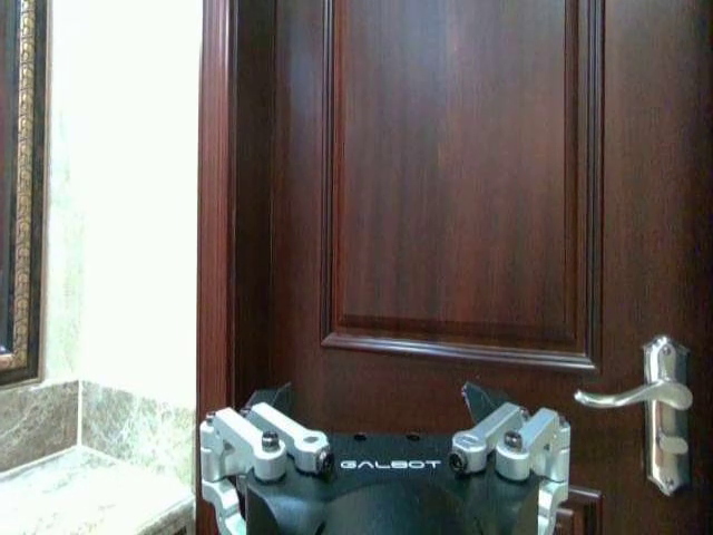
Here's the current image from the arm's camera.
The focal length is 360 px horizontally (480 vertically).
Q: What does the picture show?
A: A black and silver gripper marked GALBOT is in front of a dark reddish-brown paneled door with a lever handle, beside a pale wall, a stone-like ledge and part of an ornate frame.
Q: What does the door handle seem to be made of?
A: It seems to be made of silvery metal.
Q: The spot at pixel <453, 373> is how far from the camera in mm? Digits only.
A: 556
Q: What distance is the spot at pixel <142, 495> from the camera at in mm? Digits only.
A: 617
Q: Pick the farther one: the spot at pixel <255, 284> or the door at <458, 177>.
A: spot at pixel <255, 284>
